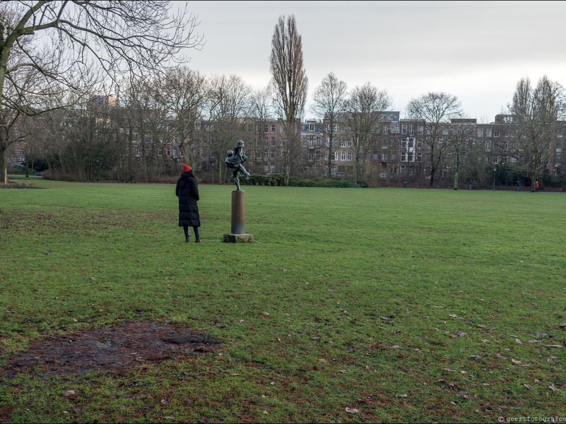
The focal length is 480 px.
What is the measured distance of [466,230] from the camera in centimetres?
1620

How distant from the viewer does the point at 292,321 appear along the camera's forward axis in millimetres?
6338

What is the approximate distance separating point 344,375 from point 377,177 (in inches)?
2604

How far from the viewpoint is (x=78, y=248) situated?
11.4 metres

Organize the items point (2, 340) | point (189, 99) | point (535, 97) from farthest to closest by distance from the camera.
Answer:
point (535, 97) > point (189, 99) > point (2, 340)

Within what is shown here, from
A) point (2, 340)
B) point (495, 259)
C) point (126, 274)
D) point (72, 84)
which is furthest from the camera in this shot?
point (72, 84)

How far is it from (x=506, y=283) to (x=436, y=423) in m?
5.55

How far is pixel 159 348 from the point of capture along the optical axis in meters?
5.34

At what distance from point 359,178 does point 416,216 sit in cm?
4886

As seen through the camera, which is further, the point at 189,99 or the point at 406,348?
the point at 189,99

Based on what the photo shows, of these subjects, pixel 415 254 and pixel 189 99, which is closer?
pixel 415 254

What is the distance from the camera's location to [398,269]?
9651 millimetres

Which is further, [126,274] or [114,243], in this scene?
[114,243]

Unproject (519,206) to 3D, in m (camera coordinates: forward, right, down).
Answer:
(29.41, 14.15, -0.33)

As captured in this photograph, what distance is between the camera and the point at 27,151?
212 ft

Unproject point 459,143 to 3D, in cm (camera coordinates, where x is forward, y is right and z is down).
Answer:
(7154, 2587, -1012)

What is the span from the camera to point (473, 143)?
75318 mm

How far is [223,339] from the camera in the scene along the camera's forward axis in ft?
18.4

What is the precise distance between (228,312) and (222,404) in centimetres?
256

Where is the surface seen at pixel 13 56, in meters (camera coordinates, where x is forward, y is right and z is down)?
(22.06, -12.48, -7.19)

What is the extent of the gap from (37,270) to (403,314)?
660 cm

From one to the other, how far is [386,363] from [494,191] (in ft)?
208

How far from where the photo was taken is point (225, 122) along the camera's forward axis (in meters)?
63.1
